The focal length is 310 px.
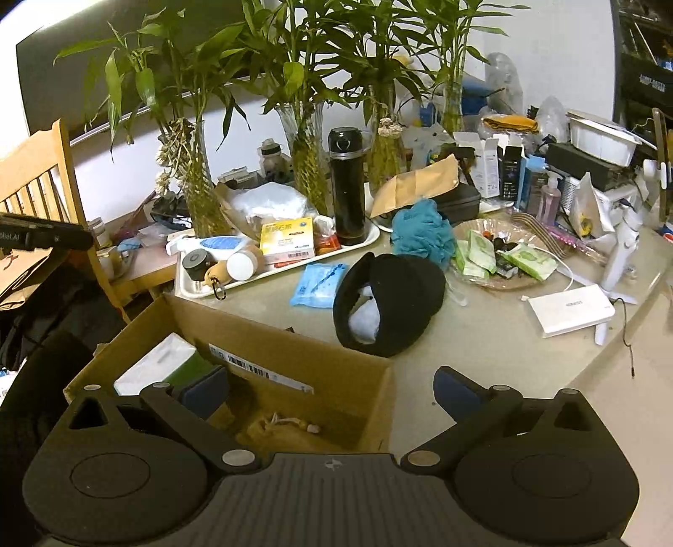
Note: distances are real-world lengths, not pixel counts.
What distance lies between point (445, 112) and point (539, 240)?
471 mm

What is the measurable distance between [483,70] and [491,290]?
127.4 cm

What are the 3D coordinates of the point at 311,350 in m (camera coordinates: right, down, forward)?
(-0.017, 0.045, 0.244)

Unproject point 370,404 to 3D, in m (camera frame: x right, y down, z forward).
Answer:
(0.031, 0.091, 0.245)

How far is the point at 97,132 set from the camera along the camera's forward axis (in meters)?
0.76

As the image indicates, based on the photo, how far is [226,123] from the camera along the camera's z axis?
597mm

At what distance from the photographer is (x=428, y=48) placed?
0.61 m

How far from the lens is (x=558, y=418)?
66 millimetres

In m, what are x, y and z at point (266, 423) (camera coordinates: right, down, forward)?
(-0.079, 0.157, 0.349)

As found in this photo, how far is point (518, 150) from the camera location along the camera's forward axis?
644 millimetres

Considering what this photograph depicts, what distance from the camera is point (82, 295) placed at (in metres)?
0.55

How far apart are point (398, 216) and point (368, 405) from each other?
407 millimetres

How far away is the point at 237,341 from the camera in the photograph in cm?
28.6

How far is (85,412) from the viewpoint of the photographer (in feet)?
0.21

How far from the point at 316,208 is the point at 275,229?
0.341ft

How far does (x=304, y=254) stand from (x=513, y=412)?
0.56 metres

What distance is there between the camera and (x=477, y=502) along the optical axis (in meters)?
0.04

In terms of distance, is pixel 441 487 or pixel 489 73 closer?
pixel 441 487

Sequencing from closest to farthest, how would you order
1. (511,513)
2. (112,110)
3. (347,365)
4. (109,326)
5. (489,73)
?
(511,513)
(347,365)
(112,110)
(109,326)
(489,73)

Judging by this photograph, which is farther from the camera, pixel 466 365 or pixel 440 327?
pixel 440 327

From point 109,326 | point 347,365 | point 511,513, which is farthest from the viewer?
point 109,326

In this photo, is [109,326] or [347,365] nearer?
[347,365]

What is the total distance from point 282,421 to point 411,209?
0.42 metres
